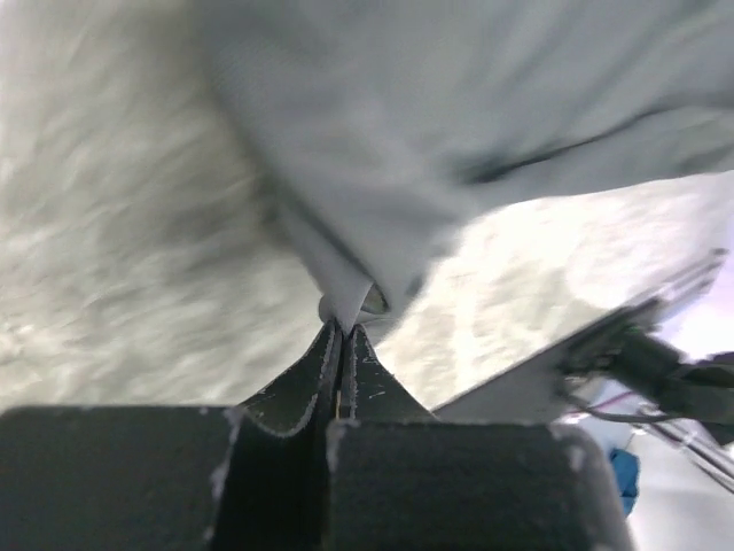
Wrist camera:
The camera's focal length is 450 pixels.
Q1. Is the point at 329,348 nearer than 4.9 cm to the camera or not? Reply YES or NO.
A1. NO.

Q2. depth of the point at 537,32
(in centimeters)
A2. 22.0 cm.

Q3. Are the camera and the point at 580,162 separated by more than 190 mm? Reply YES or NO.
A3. YES.

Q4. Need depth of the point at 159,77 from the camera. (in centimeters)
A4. 13.5 cm.

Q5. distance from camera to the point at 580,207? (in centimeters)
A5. 32.7 cm.

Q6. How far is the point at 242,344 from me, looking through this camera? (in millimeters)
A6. 200 mm.

